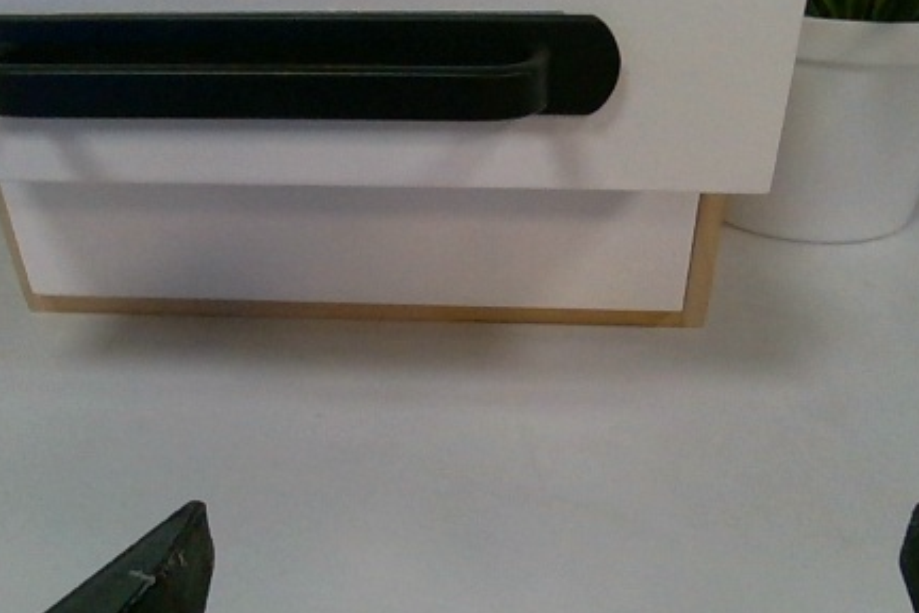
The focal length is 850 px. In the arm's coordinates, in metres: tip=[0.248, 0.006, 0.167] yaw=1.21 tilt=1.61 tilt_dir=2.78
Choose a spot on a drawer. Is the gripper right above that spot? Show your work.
Drawer: pixel (683, 47)
Spot straight below the gripper: below the picture
Offset right in the picture ≈ 0.055 m
Offset up in the picture ≈ 0.181 m
Picture right, in the arm's axes = (cos(yaw), sin(yaw)) = (cos(1.21), sin(1.21)) = (0.353, 0.936)
Picture up, in the arm's axes = (-sin(yaw), cos(yaw)) = (-0.936, 0.353)
Move = offset right * picture right + offset up * picture up = 0.055 * (0.353, 0.936) + 0.181 * (-0.936, 0.353) = (-0.150, 0.115) m
Goal = tip + move = (0.248, 0.006) + (-0.150, 0.115) = (0.098, 0.121) m
Distance to move = sqrt((-0.150)^2 + 0.115^2) = 0.189 m
Lined up (within 0.02 m)? 0.189 >= 0.02, so no
